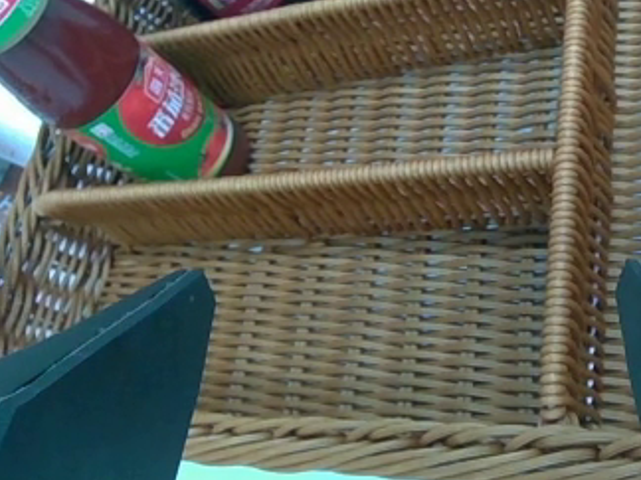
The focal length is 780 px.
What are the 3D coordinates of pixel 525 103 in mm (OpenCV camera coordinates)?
(87, -58, 322)

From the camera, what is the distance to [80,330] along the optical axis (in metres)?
0.117

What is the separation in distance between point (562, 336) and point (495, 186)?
7.0 cm

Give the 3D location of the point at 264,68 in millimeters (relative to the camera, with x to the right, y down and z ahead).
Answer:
(-27, -85, 385)

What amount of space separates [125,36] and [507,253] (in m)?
0.183

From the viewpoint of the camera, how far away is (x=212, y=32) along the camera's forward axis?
0.370 meters

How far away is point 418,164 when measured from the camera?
0.913ft

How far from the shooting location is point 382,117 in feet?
1.189

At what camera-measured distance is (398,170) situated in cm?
28.2

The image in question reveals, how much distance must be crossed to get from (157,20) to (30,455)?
393 millimetres

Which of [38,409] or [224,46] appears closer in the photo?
[38,409]

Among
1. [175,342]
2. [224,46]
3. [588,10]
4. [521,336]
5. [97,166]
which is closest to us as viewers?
[175,342]

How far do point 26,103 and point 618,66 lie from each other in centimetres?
24.3

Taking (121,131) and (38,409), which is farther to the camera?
(121,131)

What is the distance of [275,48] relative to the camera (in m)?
0.368

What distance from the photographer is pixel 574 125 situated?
0.245 meters

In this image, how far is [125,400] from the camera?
0.383ft

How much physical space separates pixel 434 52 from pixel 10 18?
170 mm

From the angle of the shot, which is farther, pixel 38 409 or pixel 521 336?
pixel 521 336

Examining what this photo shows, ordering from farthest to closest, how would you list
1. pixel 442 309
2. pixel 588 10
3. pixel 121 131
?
pixel 121 131 > pixel 442 309 > pixel 588 10

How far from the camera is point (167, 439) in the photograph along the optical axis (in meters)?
0.133

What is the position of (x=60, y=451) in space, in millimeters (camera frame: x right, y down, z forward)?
(-30, 25, 99)

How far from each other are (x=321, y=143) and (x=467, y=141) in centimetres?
7.8
